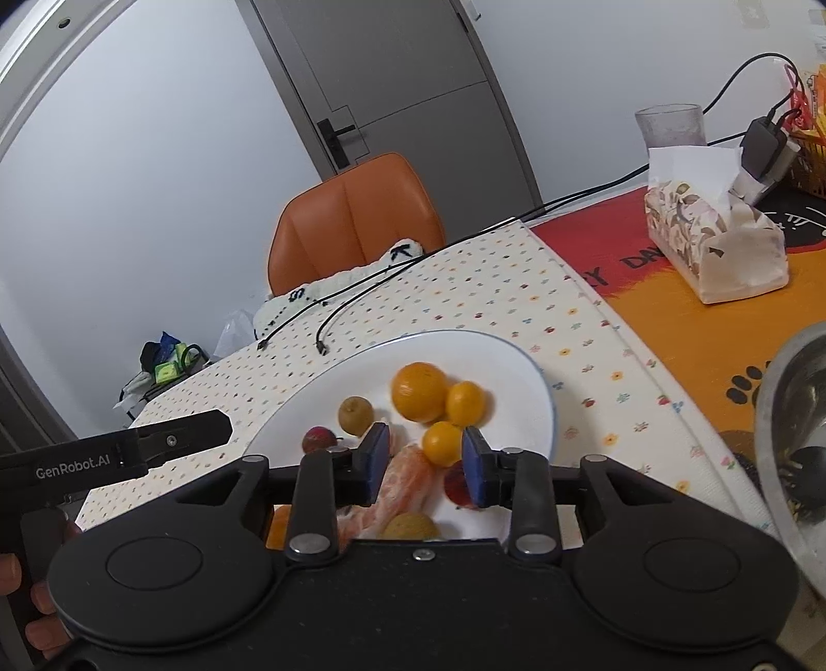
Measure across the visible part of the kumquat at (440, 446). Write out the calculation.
Physical size ≈ 2.5 cm
Opposite edges: (440, 467), (442, 421)
Apparent size = √((442 − 440)² + (467 − 421)²) = 46 px
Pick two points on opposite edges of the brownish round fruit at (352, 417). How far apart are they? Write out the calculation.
Physical size ≈ 2.7 cm
Opposite edges: (342, 429), (368, 400)
Apparent size = √((368 − 342)² + (429 − 400)²) = 39 px
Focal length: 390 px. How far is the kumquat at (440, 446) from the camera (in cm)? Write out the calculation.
Depth = focal length × physical size ÷ apparent size = 390 × 2.5 ÷ 46 = 21.2 cm
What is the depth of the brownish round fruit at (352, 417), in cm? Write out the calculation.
Depth = focal length × physical size ÷ apparent size = 390 × 2.7 ÷ 39 = 27.0 cm
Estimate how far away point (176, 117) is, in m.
1.280
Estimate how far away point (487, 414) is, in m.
0.220
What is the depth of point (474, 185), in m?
1.624
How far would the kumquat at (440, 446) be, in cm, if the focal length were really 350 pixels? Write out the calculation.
Depth = focal length × physical size ÷ apparent size = 350 × 2.5 ÷ 46 = 19.0 cm
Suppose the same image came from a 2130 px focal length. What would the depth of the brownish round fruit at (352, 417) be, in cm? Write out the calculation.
Depth = focal length × physical size ÷ apparent size = 2130 × 2.7 ÷ 39 = 147.5 cm
